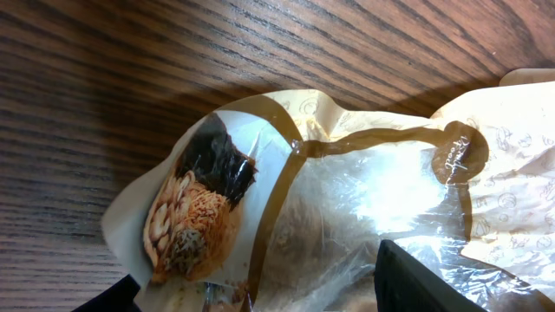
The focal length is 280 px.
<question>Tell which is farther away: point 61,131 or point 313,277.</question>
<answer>Point 313,277</answer>
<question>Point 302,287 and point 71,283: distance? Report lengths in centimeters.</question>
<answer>8 cm</answer>
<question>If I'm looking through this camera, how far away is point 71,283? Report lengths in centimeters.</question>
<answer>9 cm</answer>
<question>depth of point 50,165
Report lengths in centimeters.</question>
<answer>8 cm</answer>
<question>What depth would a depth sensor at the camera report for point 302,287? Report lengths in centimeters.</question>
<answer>9 cm</answer>
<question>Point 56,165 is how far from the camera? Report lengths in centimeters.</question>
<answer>8 cm</answer>
